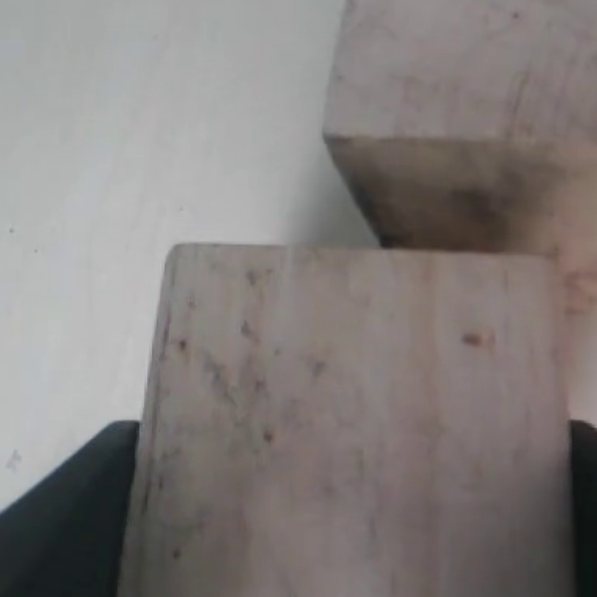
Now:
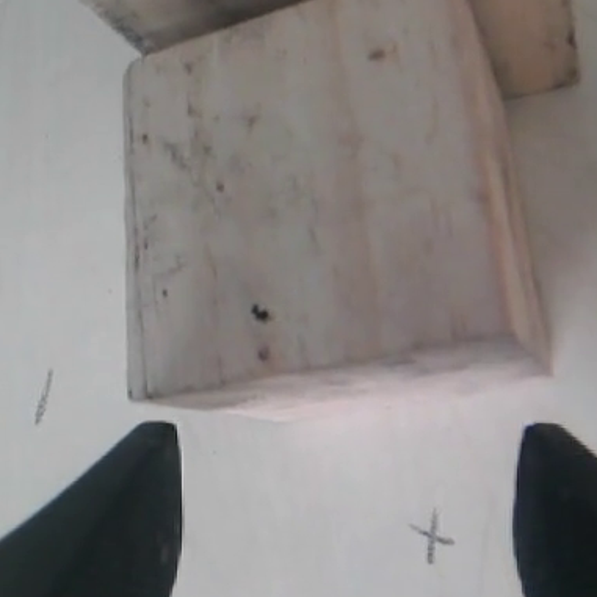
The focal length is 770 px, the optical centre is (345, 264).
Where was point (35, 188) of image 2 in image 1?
[150, 256]
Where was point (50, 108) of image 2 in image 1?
[184, 174]
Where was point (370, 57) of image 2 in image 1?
moved
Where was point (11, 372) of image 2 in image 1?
hidden
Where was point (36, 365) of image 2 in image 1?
hidden
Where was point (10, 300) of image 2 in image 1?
[97, 371]
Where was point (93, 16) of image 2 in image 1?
[251, 88]
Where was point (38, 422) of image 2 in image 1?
hidden
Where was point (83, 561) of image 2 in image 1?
on the gripper
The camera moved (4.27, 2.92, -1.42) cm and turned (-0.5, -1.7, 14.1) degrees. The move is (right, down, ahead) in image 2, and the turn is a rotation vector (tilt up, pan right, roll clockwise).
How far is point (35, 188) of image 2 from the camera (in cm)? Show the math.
Match in image 1: (150, 256)
Lens distortion: small
Without the rotation = (150, 256) rotated by (0.5, 1.7, -14.1) degrees = (177, 294)
Shift in x = 177 - 35 = 142 px
Pixels from centre = 177 - 345 = -168 px
Depth = (focal length · move right - pixels from centre · move ahead) / shift = (770 · 4.27 - (-168) · (-1.42)) / 142 = (3287.9 - 238.56) / 142 = 3049.34 / 142 = 21.5 cm
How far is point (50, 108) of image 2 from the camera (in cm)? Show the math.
Match in image 1: (184, 174)
Lens distortion: small
Without the rotation = (184, 174) rotated by (0.5, 1.7, -14.1) degrees = (190, 207)
Shift in x = 190 - 50 = 140 px
Pixels from centre = 190 - 345 = -155 px
Depth = (focal length · move right - pixels from centre · move ahead) / shift = (770 · 4.27 - (-155) · (-1.42)) / 140 = (3287.9 - 220.1) / 140 = 3067.8 / 140 = 21.9 cm
